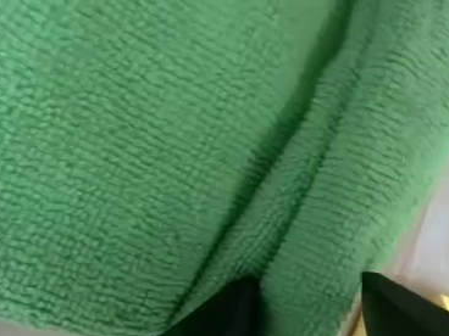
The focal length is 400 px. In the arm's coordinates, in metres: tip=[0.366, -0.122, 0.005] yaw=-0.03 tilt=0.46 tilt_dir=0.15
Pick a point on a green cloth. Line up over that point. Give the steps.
Green cloth: pixel (140, 150)
Where the gripper would land: (304, 292)
Gap right in the picture ≈ -0.039 m
Gap up in the picture ≈ 0.040 m
Picture right, in the arm's axes = (cos(yaw), sin(yaw)) = (cos(-0.03), sin(-0.03)) = (1.000, -0.030)
Picture up, in the arm's axes = (-sin(yaw), cos(yaw)) = (0.030, 1.000)
Move = gap right · picture right + gap up · picture up = -0.039 · (1.000, -0.030) + 0.040 · (0.030, 1.000) = (-0.038, 0.041) m
New position = tip + move = (0.366, -0.122) + (-0.038, 0.041) = (0.328, -0.081) m
Distance to move = √((-0.038)² + 0.041²) = 0.056 m
Lined up before the move (within 0.02 m)? 0.056 ≥ 0.02, so no
